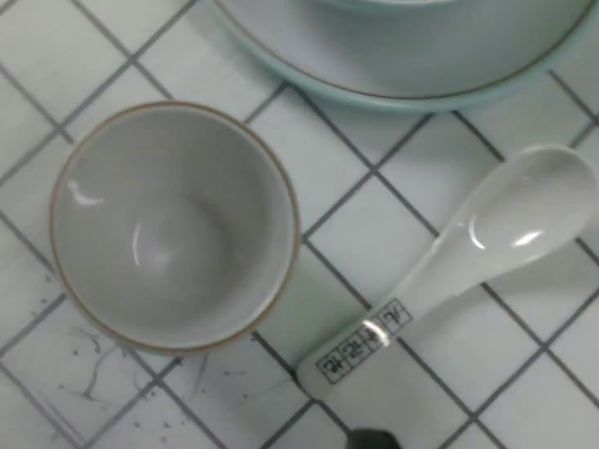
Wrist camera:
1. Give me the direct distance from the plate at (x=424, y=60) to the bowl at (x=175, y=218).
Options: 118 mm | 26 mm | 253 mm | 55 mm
118 mm
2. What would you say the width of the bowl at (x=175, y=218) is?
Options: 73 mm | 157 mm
73 mm
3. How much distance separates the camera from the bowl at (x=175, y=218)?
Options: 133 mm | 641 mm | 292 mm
292 mm
